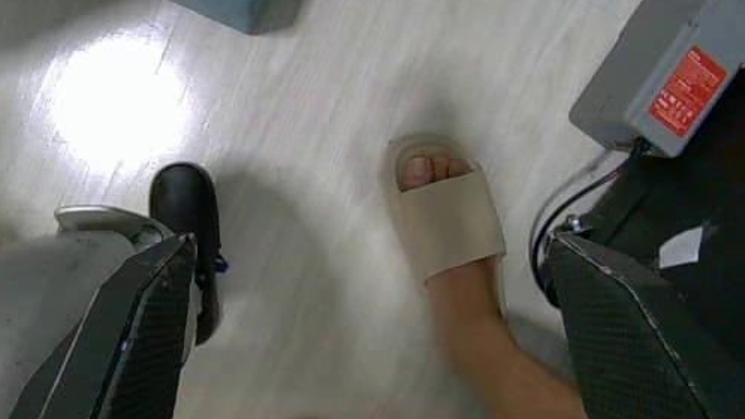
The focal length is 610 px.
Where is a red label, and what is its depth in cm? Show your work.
Position in the image: (688, 93)
Edges: (664, 124), (711, 60)
Apparent size = √((711 - 664)² + (124 - 60)²) = 79 px
Actual size ≈ 7.9 cm
Depth = focal length × actual size / apparent size = 610 × 7.9 / 79 = 61.0 cm
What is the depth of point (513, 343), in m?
0.617
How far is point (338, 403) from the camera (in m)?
0.734
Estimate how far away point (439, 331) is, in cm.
67.7
